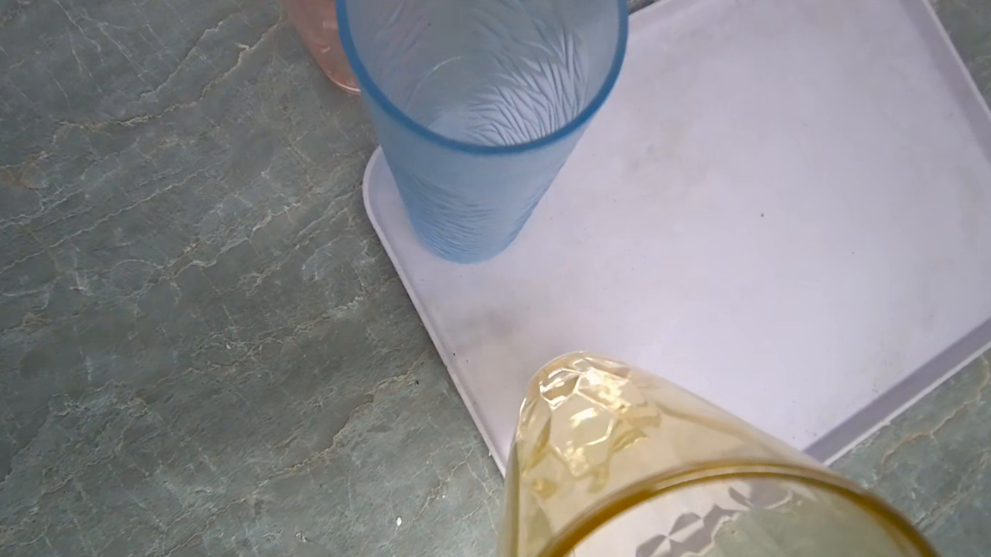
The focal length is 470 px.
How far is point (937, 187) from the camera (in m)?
0.310
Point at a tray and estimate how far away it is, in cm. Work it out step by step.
Pixel: (789, 235)
Edges: (455, 384), (985, 103)
Apparent size = √((985 - 455)² + (384 - 103)²) = 600 px
True size ≈ 38.3 cm
Depth = focal length · true size / apparent size = 470 · 38.3 / 600 = 30.0 cm
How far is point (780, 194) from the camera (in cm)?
29.7
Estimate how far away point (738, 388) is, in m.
0.282
